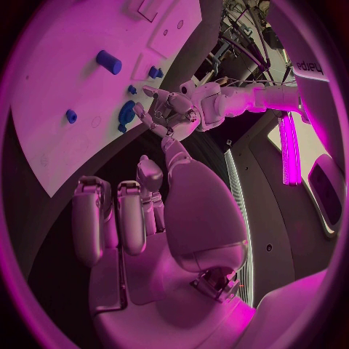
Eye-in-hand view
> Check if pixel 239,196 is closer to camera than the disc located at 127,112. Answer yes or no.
No.
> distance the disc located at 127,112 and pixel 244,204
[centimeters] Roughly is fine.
Around 214 centimeters.
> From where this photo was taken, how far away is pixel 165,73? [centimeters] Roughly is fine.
Around 27 centimeters.
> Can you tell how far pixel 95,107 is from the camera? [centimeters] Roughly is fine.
Around 13 centimeters.
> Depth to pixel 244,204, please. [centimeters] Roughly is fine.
Around 157 centimeters.
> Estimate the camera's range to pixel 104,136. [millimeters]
Around 222 millimeters.
